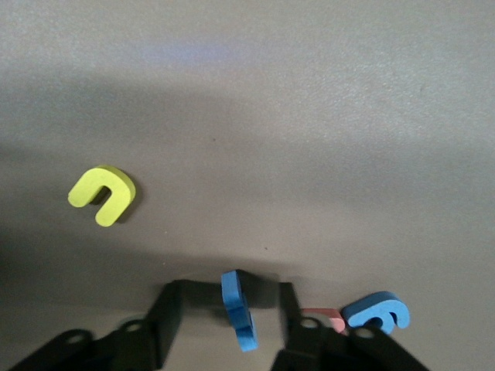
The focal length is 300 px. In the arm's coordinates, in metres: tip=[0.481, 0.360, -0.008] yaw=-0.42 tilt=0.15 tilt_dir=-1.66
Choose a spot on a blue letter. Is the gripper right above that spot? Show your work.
Blue letter: pixel (238, 308)
Where the gripper would land: (229, 295)
Error right in the image ≈ 0.004 m
Error up in the image ≈ 0.010 m (measured parallel to the ground, though from here the point appears below the landing spot)
Image right, in the arm's axes = (cos(yaw), sin(yaw)) = (cos(-0.42), sin(-0.42)) = (0.913, -0.408)
Image up, in the arm's axes = (-sin(yaw), cos(yaw)) = (0.408, 0.913)
Move = error right * image right + error up * image up = 0.004 * (0.913, -0.408) + 0.010 * (0.408, 0.913) = (0.008, 0.007) m
Goal = tip + move = (0.481, 0.360) + (0.008, 0.007) = (0.489, 0.367) m
Distance to move = sqrt(0.008^2 + 0.007^2) = 0.011 m
Lined up (within 0.02 m)? 0.011 < 0.02, so yes
